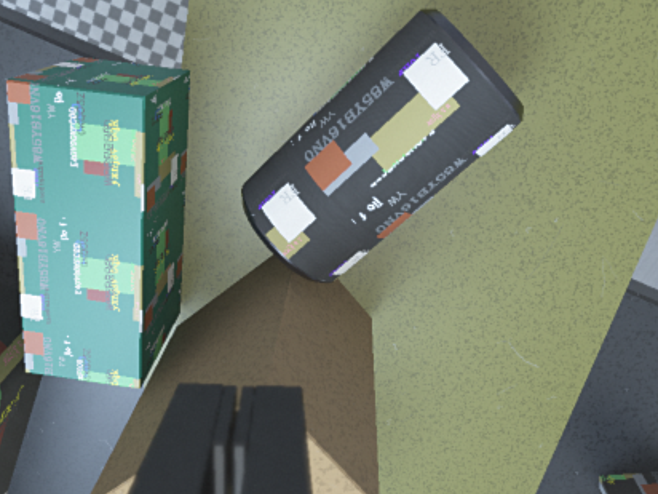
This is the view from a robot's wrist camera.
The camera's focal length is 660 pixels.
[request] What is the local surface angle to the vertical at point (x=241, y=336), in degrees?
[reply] 0
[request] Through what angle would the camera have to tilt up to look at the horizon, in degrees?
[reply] 68
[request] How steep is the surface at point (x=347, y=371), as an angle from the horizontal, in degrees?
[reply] 90
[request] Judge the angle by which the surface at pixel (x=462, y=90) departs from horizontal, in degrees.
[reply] 3
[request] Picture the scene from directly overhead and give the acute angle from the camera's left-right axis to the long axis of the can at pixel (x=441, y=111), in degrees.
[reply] 44
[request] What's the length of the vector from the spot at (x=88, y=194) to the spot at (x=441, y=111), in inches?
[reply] 6.0
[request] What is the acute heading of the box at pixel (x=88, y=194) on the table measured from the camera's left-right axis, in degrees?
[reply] 83
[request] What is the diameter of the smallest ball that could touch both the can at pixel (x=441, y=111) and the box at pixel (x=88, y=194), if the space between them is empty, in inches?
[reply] 1.4
